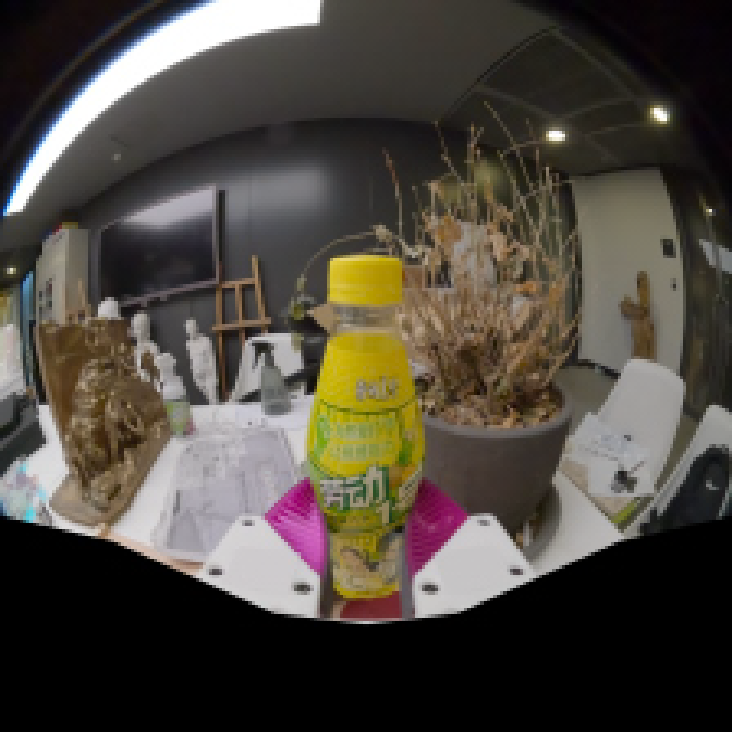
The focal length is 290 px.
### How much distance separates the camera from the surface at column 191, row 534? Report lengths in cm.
The surface at column 191, row 534 sits about 31.8 cm away.

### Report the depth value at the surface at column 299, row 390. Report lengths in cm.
Estimated at 159.4 cm.

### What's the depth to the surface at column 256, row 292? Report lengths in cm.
About 209.1 cm.

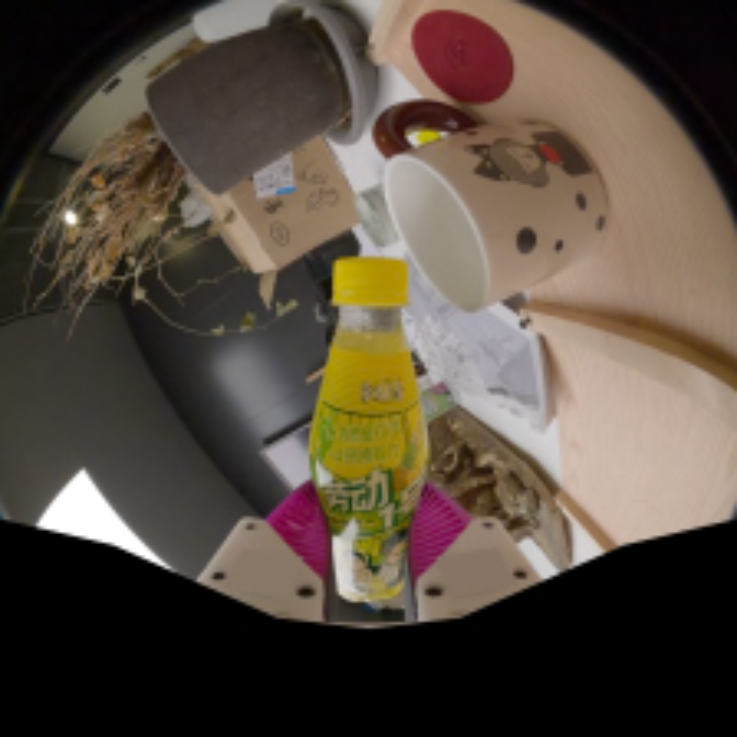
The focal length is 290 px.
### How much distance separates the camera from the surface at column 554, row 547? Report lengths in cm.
The surface at column 554, row 547 sits about 32.3 cm away.

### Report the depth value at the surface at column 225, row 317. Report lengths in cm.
Estimated at 218.3 cm.

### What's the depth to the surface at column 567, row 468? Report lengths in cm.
About 27.4 cm.

